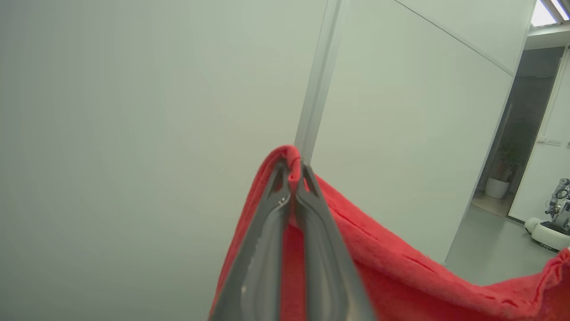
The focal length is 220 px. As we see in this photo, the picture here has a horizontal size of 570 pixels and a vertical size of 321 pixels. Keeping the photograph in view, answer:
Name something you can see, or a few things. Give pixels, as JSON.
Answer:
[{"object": "bright ceiling light", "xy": [543, 16]}, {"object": "open doorway", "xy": [520, 134]}, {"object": "white pot", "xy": [498, 184]}, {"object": "pale smooth floor", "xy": [485, 249]}, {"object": "slim vertical metal joint strip", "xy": [318, 80]}]

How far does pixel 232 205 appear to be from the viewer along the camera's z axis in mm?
499

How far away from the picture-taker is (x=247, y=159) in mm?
487
